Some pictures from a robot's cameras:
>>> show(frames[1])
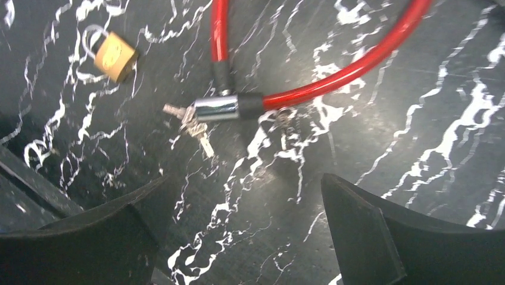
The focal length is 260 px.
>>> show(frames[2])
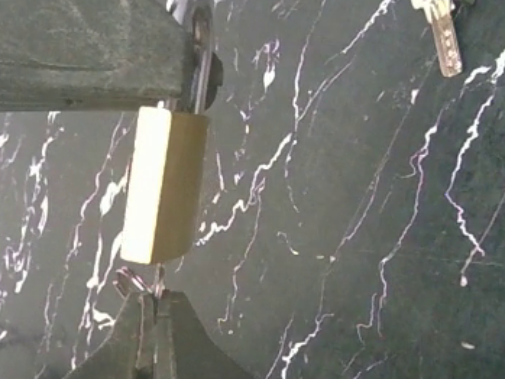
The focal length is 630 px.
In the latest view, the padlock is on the left.
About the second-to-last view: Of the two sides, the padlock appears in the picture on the left.
